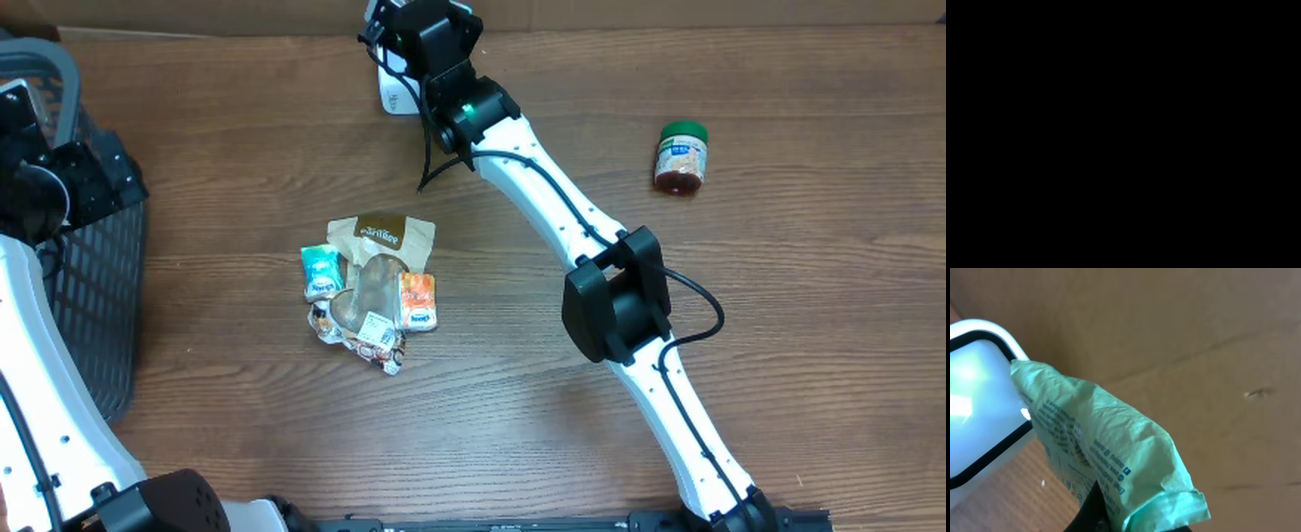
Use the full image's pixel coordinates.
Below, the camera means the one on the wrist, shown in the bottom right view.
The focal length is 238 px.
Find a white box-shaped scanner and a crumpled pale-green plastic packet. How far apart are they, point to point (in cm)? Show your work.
White box-shaped scanner: pixel (955, 414), depth ≈ 13.8 cm
Crumpled pale-green plastic packet: pixel (1101, 444), depth ≈ 7.9 cm
Gap across the image ≈ 9.5 cm
Depth gap = 13.8 - 7.9 = 5.9 cm
Straight-line distance = √(gap across the image² + depth gap²) = √(9.5² + 5.9²) = 11.2 cm
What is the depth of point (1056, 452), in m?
0.101
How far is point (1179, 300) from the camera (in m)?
0.162
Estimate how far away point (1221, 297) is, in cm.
15.2
